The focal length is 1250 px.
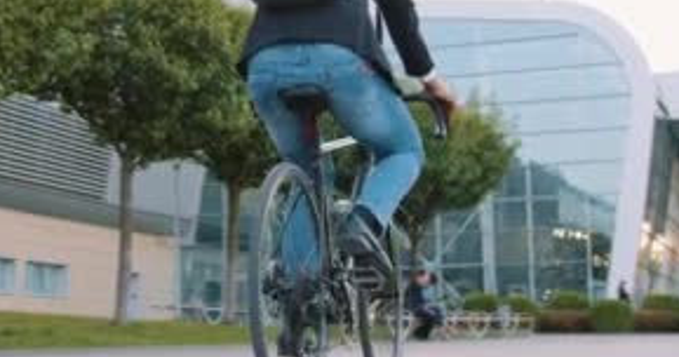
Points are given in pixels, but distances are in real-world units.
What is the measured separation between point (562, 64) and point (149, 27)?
22.4 metres

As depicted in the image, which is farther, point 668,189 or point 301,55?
point 668,189

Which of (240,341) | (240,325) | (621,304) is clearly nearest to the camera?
(240,341)

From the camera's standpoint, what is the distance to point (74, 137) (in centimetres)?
3623

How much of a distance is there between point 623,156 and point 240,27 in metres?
19.8

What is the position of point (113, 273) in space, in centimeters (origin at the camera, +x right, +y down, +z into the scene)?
(-735, 312, 4057)

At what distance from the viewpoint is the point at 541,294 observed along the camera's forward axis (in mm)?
41356

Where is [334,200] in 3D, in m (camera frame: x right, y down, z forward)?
(-0.02, 0.10, 5.66)

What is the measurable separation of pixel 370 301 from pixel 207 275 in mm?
40371

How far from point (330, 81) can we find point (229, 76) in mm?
18561

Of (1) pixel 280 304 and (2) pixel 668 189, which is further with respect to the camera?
(2) pixel 668 189

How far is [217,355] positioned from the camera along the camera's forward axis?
13.4 metres

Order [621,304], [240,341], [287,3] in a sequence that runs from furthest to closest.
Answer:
[621,304] > [240,341] > [287,3]

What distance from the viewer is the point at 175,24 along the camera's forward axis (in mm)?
22886

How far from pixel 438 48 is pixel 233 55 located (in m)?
21.2

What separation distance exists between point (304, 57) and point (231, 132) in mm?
19430

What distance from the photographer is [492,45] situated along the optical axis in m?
43.3

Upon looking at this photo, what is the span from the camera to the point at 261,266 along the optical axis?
15.7ft

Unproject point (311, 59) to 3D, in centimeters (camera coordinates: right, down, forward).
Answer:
(-11, -47, 492)

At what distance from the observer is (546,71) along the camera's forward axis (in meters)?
42.3

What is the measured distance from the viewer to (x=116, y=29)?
22865 mm

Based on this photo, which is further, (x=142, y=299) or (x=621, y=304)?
(x=142, y=299)

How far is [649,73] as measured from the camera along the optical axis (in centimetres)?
4141
